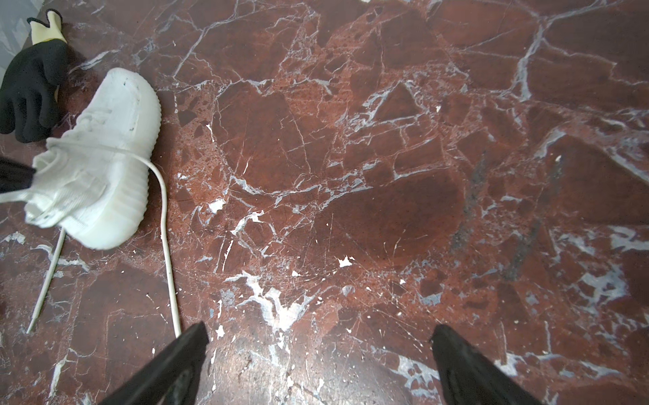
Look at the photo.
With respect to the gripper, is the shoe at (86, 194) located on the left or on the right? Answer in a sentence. The side of the gripper that the shoe is on is the left.
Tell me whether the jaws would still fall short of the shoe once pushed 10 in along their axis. Nope
